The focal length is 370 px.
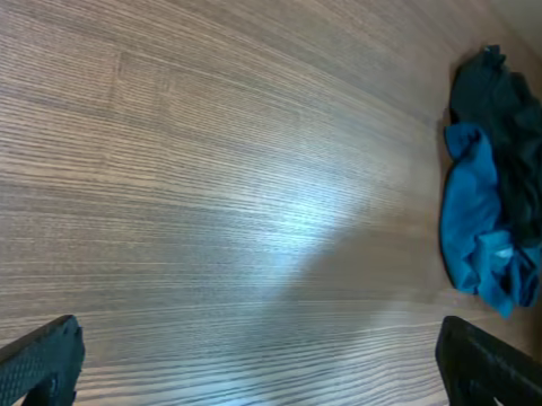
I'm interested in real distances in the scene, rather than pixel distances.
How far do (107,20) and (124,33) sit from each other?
0.041 feet

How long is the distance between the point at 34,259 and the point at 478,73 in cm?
59.4

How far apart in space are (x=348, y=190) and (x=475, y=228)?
0.910ft

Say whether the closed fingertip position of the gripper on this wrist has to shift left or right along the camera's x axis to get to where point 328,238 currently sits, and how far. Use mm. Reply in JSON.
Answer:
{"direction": "right", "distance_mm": 62}

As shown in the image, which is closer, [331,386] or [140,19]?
[140,19]

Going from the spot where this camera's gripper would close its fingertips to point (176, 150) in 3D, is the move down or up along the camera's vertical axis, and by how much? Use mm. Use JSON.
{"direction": "up", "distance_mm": 74}

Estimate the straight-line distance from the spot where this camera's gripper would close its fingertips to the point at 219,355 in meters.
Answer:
0.24

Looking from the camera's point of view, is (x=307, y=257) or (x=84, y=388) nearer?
(x=84, y=388)

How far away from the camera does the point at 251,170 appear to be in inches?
12.74

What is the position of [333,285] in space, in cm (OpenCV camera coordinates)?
(6.7, 8.9, 39.5)

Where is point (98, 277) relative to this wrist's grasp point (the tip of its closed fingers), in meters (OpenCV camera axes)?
(-0.116, 0.018, 0.153)

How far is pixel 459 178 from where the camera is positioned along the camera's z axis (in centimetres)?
52.2

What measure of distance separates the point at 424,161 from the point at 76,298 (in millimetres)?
437

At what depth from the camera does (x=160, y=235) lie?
275 millimetres

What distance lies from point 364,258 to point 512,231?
318 millimetres

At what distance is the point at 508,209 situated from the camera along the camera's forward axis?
0.56 meters

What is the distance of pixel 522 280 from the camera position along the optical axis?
620 millimetres

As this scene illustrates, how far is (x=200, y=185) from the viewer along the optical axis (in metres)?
0.29

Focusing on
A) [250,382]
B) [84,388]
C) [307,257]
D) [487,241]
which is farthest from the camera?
[487,241]

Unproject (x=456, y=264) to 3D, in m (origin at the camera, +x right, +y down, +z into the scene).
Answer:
(0.268, 0.089, 0.533)

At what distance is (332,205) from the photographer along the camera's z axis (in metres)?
0.39

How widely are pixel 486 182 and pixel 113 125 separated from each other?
51.4 centimetres

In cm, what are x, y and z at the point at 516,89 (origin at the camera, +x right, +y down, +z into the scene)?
(41.6, -19.2, 62.5)

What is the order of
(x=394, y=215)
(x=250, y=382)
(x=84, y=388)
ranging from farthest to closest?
1. (x=394, y=215)
2. (x=250, y=382)
3. (x=84, y=388)

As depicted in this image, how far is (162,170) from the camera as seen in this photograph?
27.3cm

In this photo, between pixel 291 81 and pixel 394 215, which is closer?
pixel 291 81

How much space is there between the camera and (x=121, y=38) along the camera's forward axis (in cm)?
25.2
